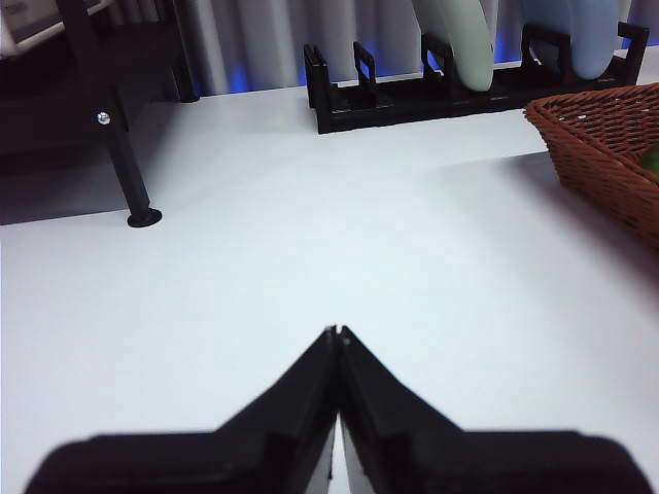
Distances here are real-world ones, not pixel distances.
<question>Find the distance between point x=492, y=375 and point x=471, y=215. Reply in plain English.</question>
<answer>Roughly 16.6 centimetres.</answer>
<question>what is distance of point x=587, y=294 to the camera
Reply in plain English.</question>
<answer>Estimated at 29.3 centimetres.</answer>
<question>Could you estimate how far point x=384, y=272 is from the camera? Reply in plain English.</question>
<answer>Depth: 32.5 centimetres.</answer>
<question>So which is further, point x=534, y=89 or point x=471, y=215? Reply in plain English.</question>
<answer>Point x=534, y=89, by depth.</answer>
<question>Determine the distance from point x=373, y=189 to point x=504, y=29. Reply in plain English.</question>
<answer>Around 49.9 centimetres.</answer>
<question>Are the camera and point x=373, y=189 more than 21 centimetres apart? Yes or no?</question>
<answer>yes</answer>
